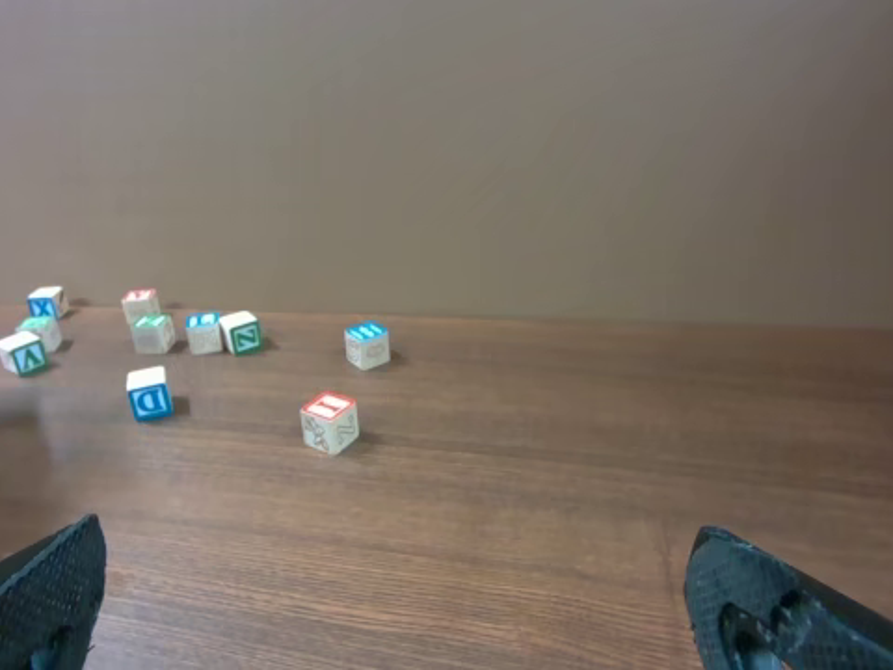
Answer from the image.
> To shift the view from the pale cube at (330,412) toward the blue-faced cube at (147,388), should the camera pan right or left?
left
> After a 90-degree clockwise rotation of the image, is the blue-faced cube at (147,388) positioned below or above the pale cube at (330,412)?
above
